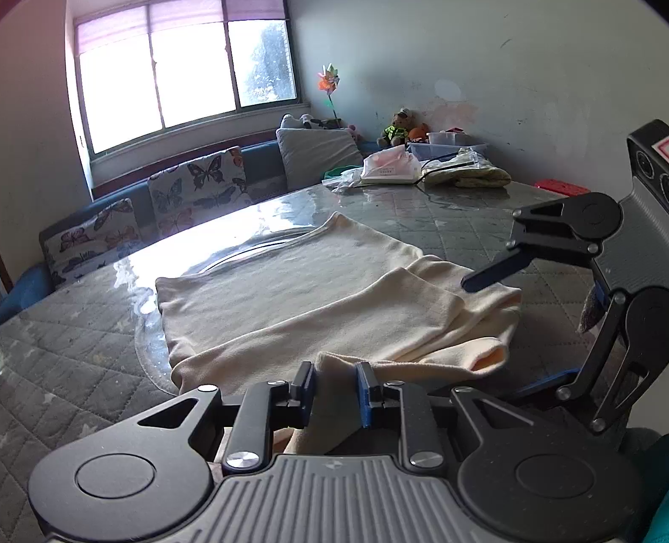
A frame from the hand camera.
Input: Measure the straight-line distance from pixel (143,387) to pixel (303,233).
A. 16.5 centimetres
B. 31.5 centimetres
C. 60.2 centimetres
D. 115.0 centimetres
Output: B
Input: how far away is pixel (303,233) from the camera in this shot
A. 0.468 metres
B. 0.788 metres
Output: A
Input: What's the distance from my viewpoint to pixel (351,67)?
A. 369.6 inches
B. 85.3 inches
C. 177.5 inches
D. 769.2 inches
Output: B
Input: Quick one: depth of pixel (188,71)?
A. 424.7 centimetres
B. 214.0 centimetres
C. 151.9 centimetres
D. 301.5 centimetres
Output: B
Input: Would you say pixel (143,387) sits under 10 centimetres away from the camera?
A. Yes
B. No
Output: B
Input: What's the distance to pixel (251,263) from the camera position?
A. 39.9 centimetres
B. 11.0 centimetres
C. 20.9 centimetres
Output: A
